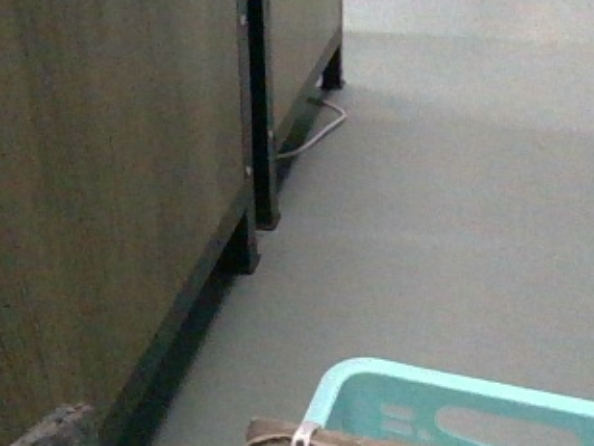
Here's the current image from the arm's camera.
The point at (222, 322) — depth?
Maybe 983 mm.
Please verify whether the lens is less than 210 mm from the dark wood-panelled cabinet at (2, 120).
no
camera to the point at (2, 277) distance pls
479 mm.
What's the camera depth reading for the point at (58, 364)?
562 mm.
